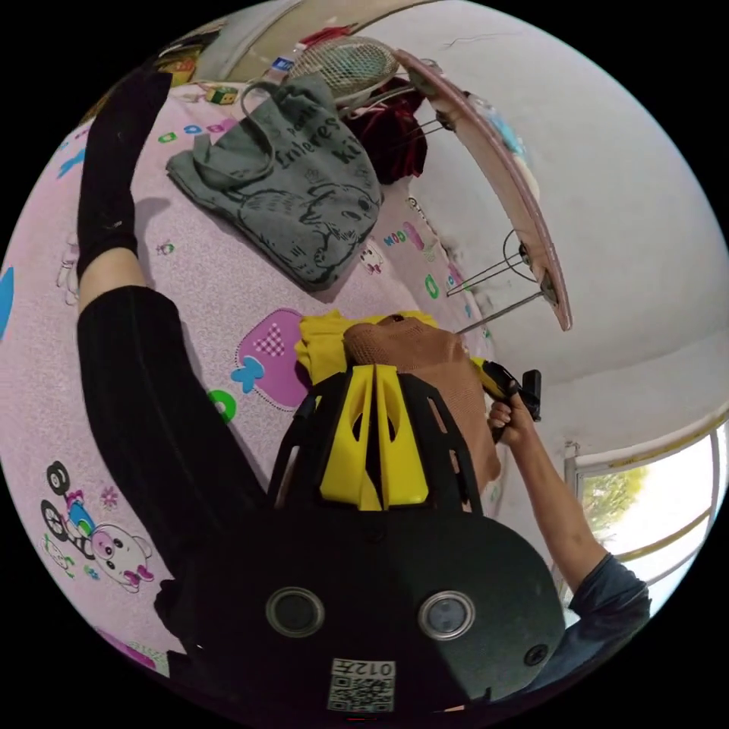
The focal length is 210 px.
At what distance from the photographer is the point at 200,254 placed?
27.0 centimetres

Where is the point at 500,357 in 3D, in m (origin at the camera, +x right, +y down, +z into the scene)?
(1.152, -0.101, 1.640)

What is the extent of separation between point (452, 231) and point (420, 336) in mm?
1184

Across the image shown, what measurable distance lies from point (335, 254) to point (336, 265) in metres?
0.02

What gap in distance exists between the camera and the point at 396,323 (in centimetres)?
35.0

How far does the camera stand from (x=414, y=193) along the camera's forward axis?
3.377 ft

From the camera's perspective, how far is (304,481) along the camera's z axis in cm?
6.4

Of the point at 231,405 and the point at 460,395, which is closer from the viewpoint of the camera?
the point at 231,405

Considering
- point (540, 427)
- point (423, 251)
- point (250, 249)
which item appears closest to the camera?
point (250, 249)

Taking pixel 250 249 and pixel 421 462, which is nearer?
pixel 421 462

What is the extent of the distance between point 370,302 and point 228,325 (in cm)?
37.3

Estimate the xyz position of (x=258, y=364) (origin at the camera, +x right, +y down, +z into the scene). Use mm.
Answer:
(-184, -8, 332)

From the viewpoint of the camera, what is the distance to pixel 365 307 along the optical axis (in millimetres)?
552

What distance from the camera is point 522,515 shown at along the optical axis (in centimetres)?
104.6

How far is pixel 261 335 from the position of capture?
34.3cm

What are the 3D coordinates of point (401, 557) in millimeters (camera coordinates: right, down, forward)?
(8, 47, 40)

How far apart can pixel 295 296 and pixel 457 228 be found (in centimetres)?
121.4

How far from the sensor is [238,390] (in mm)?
302

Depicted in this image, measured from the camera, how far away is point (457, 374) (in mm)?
380

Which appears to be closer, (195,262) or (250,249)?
(195,262)

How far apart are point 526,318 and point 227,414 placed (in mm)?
1782

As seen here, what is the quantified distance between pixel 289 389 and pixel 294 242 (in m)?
0.27

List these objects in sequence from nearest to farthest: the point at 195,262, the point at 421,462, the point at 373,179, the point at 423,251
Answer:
the point at 421,462, the point at 195,262, the point at 373,179, the point at 423,251
